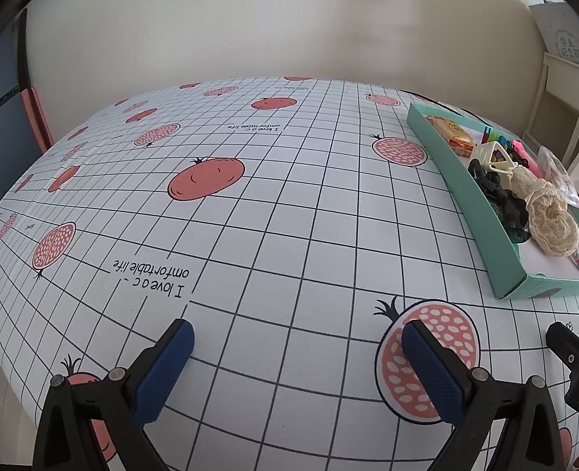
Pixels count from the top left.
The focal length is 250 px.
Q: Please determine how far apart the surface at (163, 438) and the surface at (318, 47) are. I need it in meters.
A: 0.715m
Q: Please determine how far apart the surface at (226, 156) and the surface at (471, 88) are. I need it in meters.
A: 0.644m
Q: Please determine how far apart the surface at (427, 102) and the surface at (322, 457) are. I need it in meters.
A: 0.579m
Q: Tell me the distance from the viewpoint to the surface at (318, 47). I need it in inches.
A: 19.1in
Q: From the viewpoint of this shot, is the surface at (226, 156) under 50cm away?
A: yes
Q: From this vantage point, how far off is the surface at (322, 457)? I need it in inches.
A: 2.8in
